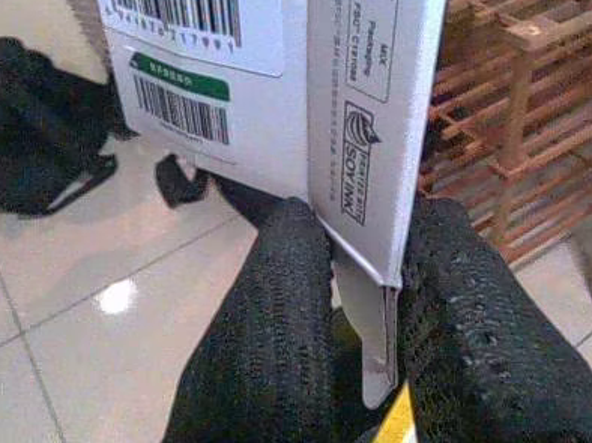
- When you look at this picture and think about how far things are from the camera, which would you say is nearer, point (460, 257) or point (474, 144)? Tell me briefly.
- Point (460, 257) is nearer the lens.
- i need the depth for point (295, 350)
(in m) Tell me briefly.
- 0.066 meters or so.
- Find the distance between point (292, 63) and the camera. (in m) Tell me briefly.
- It's 0.096 meters away.
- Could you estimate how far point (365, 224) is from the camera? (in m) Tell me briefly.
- Depth: 0.088 meters.
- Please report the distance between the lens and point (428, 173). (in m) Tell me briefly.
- It's about 0.965 meters away.
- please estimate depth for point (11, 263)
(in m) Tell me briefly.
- I'd say 1.062 meters.
